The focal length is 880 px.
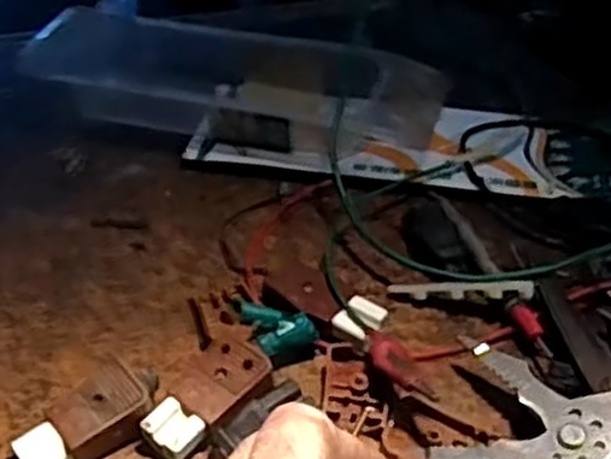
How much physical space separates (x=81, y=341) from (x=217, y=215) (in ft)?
0.36

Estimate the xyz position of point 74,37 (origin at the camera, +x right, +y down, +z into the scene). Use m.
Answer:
(-0.142, -0.117, 0.542)

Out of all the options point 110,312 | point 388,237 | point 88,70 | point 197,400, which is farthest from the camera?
point 88,70

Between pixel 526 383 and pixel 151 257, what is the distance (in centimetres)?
20.0

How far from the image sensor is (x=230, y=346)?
382mm

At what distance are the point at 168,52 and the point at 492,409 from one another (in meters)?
0.31

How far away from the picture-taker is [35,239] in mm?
468

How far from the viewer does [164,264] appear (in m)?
0.45

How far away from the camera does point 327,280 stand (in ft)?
1.38

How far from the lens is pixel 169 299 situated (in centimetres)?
43.4

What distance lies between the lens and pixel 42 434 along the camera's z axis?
35.4 cm

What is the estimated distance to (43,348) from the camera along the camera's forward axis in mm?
409

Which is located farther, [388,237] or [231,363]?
[388,237]

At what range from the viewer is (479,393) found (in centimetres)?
39.7

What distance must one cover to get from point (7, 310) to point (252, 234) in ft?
0.44

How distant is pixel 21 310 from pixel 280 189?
159 millimetres

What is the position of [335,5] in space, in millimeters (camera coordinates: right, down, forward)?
(20, -159, 648)

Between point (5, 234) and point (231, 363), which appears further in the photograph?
point (5, 234)

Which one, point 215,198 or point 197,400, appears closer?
point 197,400

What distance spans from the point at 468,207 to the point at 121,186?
0.20 m

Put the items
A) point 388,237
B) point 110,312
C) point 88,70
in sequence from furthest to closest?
point 88,70 > point 388,237 > point 110,312

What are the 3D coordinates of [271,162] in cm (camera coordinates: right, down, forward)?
(-2.0, -3.9, 51.5)

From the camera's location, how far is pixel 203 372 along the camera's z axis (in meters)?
0.38
